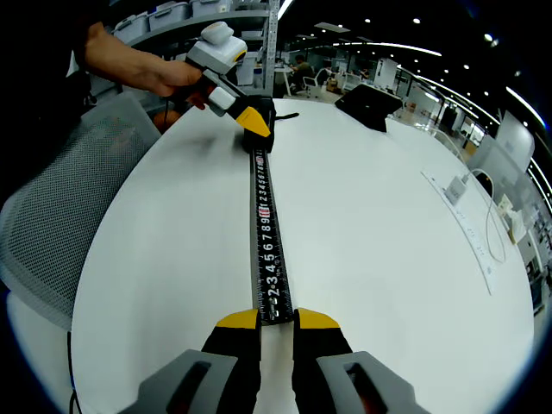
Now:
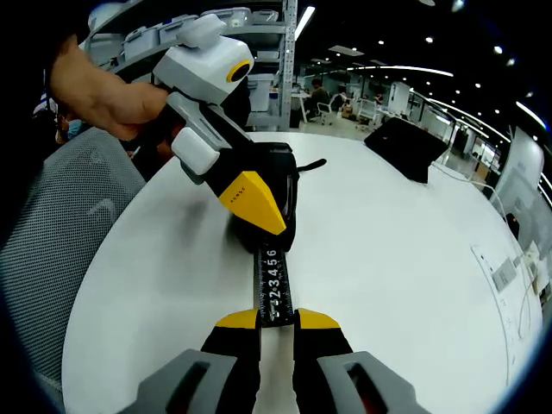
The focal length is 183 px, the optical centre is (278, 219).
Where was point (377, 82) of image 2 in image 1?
[363, 57]
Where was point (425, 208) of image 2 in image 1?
[378, 144]
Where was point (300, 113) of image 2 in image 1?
[284, 87]
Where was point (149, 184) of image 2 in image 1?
[165, 134]
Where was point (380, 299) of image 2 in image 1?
[330, 176]
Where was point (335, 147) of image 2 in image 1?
[309, 108]
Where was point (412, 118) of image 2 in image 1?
[399, 93]
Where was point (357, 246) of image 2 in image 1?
[315, 152]
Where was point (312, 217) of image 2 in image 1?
[285, 140]
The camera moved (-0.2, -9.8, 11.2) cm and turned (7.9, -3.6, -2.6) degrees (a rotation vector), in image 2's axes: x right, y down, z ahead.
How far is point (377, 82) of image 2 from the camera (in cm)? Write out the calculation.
Match in image 1: (363, 57)
Lens distortion: too large to triangulate
Depth by eye ≈ 369.4 cm
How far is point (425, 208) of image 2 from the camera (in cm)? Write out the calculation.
Match in image 1: (378, 144)
Lens distortion: too large to triangulate
Depth by eye ≈ 25.6 cm
